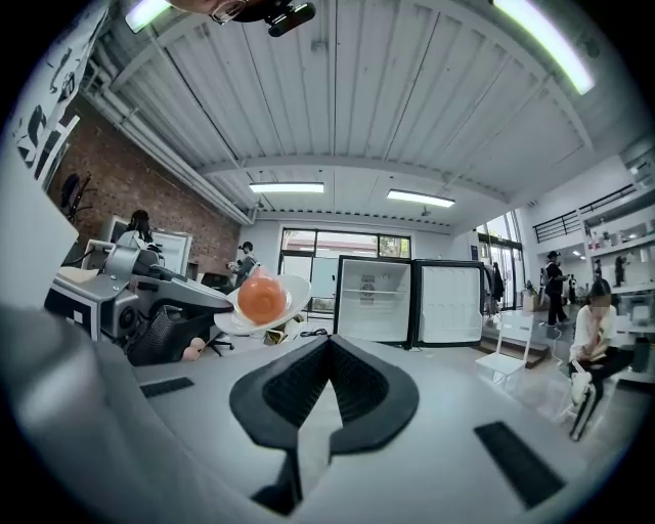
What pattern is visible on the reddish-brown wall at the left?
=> A brick pattern.
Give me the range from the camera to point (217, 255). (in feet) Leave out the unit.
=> 9.9
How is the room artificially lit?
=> By bright ceiling strip lights.
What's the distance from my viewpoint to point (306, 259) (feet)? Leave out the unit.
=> 13.2
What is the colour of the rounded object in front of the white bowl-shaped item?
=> The rounded object is orange.
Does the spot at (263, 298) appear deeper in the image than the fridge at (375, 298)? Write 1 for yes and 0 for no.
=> 0
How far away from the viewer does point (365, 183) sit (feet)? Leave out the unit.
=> 8.3
